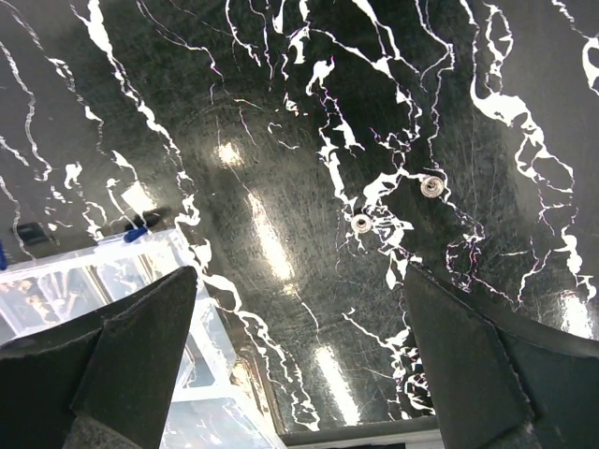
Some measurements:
1. Could you tell me how far apart the surface at (406, 134) and the surface at (132, 175) really are (millimetres)?
approx. 186 millimetres
2. Camera distance of the box at (103, 281) (millimetres)?
approx. 300 millimetres
3. Looking at this photo, would you say the surface at (132, 175) is nearer to the camera than the surface at (566, 68)? True or false?
false
4. From this vantage point, how far off is the surface at (373, 82) (millimetres)?
approx. 208 millimetres
5. I'd like to know the distance between the box at (103, 281) and the surface at (264, 114). (in millimetres)
approx. 196 millimetres
